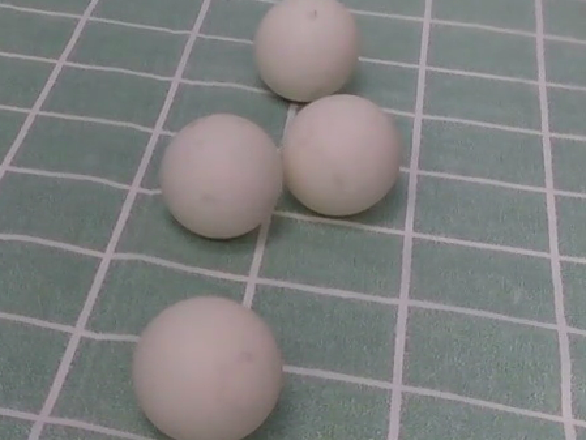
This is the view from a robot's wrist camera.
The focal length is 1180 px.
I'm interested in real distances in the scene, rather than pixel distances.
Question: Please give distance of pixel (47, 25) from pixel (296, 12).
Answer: Close to 112 millimetres.

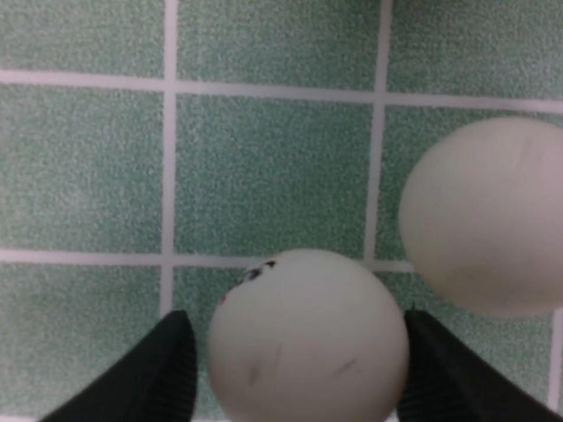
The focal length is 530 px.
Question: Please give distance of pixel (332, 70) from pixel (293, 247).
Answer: Close to 42 millimetres.

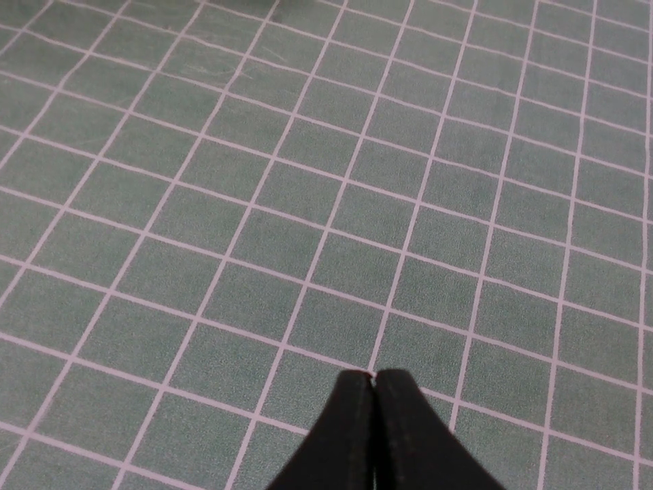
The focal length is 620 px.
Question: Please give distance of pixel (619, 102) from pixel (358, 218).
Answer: Close to 232 millimetres.

